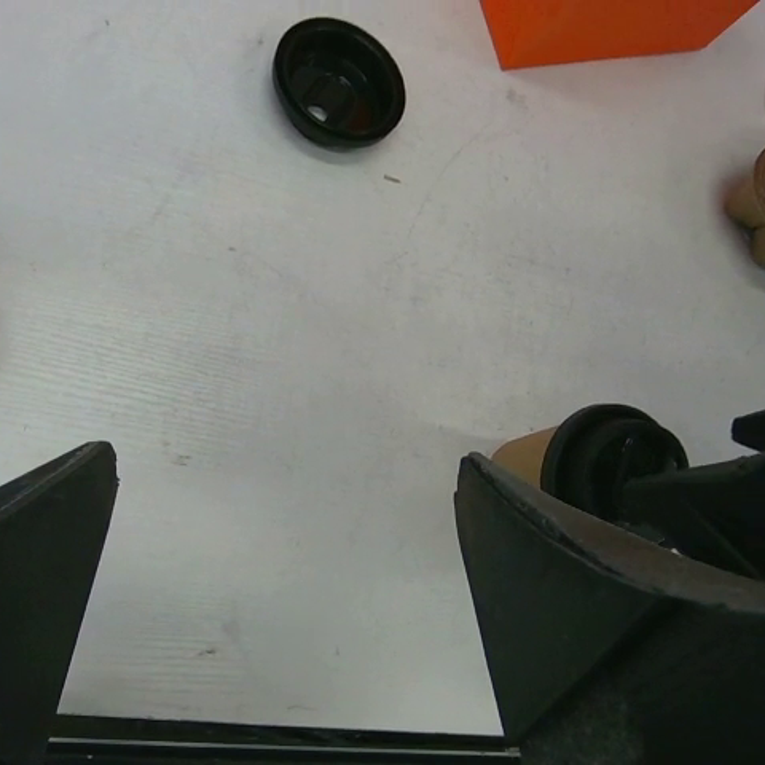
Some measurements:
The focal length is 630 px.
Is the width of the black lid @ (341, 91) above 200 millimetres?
Nope
